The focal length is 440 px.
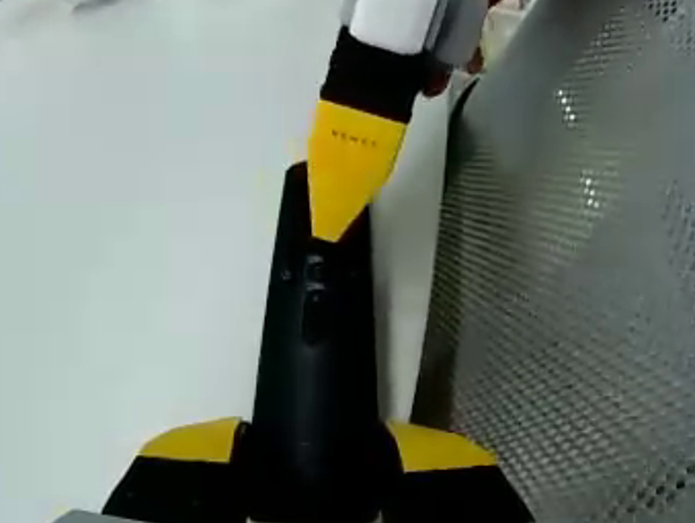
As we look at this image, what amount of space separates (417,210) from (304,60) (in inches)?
6.56

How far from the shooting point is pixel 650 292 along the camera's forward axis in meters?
0.10

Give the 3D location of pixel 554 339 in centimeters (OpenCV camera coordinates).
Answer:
(6.7, 2.7, 12.9)

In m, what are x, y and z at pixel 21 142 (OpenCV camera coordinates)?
(-0.219, -0.073, 0.223)

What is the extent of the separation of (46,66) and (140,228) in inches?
10.73

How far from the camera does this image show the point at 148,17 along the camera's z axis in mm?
364

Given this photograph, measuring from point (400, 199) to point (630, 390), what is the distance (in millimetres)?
129

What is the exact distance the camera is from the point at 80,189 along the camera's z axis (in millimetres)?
195

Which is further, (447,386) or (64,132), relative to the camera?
(64,132)

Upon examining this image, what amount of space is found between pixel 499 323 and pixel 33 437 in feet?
0.58

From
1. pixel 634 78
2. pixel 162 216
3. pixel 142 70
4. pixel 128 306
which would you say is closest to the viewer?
pixel 634 78

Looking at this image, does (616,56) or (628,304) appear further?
(616,56)

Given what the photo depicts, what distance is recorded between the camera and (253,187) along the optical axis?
19.9 centimetres

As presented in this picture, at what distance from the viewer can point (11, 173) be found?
0.20 metres

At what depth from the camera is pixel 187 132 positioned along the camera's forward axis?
0.23m

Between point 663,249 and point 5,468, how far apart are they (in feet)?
0.73

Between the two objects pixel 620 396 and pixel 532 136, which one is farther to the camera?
pixel 532 136

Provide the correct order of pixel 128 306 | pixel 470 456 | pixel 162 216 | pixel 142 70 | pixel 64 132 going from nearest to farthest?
pixel 470 456 → pixel 128 306 → pixel 162 216 → pixel 64 132 → pixel 142 70

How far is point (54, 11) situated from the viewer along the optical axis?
420 mm

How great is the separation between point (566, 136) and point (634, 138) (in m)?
0.03

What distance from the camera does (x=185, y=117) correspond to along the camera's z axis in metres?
0.24

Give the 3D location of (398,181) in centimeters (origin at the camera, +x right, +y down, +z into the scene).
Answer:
(2.5, -3.8, 20.3)

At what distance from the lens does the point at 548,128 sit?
0.528ft
